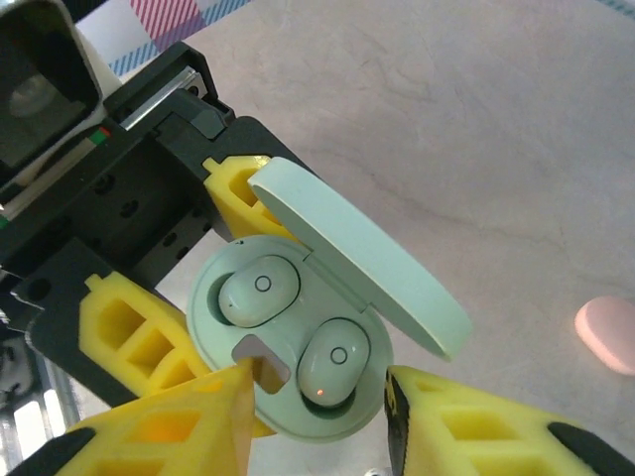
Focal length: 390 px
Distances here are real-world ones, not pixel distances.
**Question:** What's the as-the-crow-flies distance from the spot at pixel (269, 331) to the spot at pixel (425, 322)? No need to be exact.
**Answer:** 4 centimeters.

**Question:** quick check: the spot at pixel (494, 331) or the spot at pixel (231, 367) closer to cam?
**Answer:** The spot at pixel (231, 367).

**Question:** what's the real distance the spot at pixel (398, 195) to the spot at pixel (494, 331)
No need to be exact.
**Answer:** 15 centimeters.

**Question:** Please tell me the depth of the spot at pixel (227, 196) as seen from the camera. No need to be exact.
**Answer:** 11 centimeters.

**Question:** What's the range from the camera to the spot at pixel (269, 331)? No need to be exact.
**Answer:** 10 centimeters.

**Question:** depth check: the spot at pixel (425, 322) vs the spot at pixel (577, 86), which is farther
**Answer:** The spot at pixel (577, 86).

**Question:** How long would a straight line from the spot at pixel (577, 86) to the spot at pixel (231, 367) be? No need to be exact.
**Answer:** 48 centimeters.

